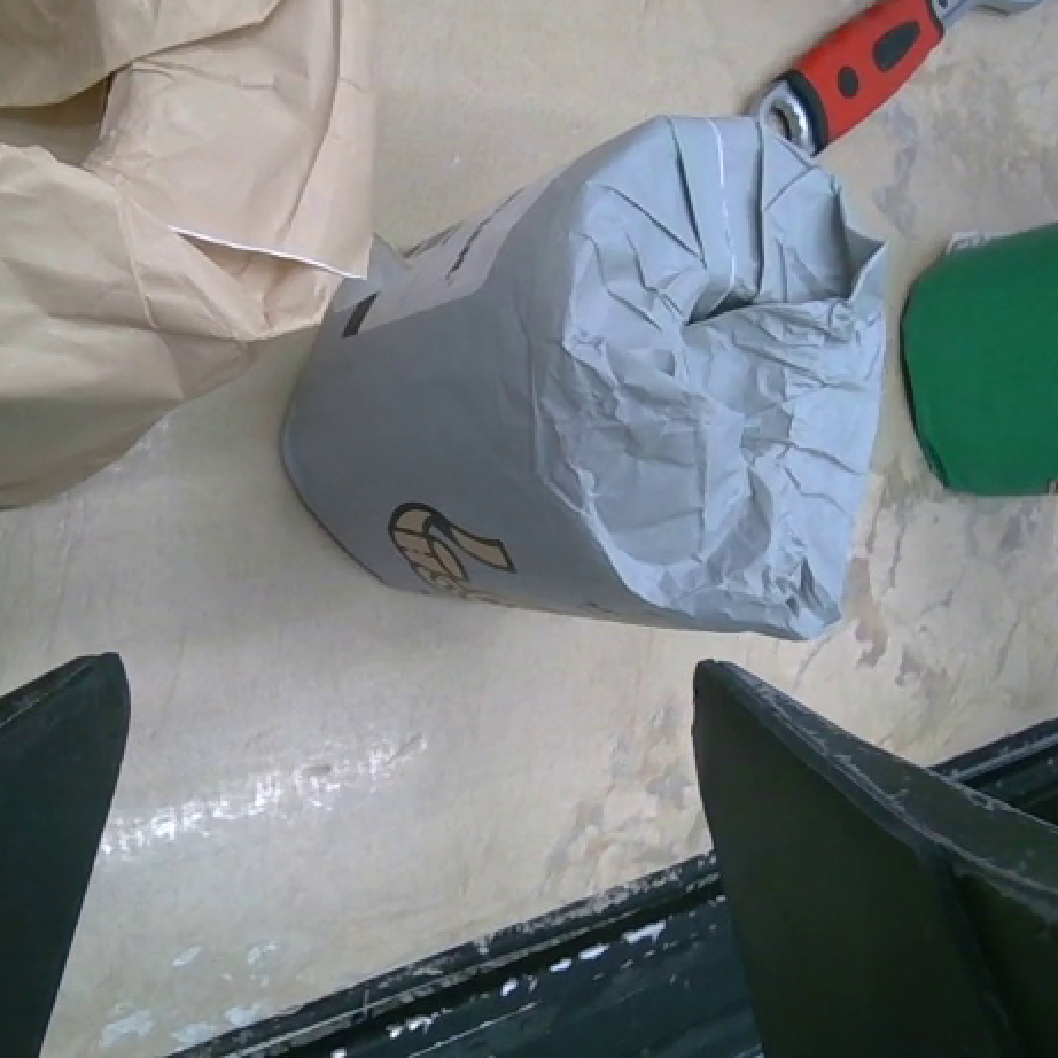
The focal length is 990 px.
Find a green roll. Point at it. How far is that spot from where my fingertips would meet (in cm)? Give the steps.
Where the fingertips would meet: pixel (406, 675), depth ≈ 14.8 cm
Green roll: pixel (1006, 347), depth ≈ 39.8 cm
Forward = object depth - fingertip depth = 39.8 - 14.8 = 25.0 cm
Right of the fingertips ≈ 23.0 cm
Down from the fingertips ≈ -9.1 cm
Distance = √(forward² + right² + down²) = √(25.0² + 23.0² + (-9.1)²) = 35.2 cm
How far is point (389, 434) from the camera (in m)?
0.23
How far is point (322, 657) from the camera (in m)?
0.28
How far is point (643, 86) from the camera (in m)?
0.35
